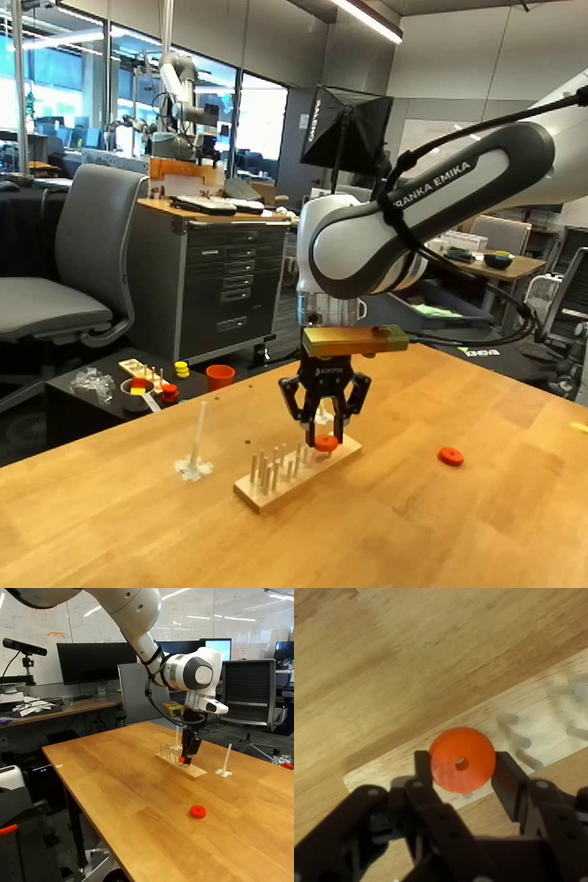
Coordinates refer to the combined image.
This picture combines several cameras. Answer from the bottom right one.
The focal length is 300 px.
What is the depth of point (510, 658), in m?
0.191
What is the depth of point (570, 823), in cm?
9.4
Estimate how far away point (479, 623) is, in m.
0.189
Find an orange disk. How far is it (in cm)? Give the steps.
Pixel: (462, 747)
Edge pixels: (458, 727), (467, 794)
Apparent span = √((467 - 458)² + (794 - 727)²) = 68 px
Actual span ≈ 3.7 cm
Depth = focal length × actual span / apparent span = 300 × 3.7 / 68 = 16.3 cm
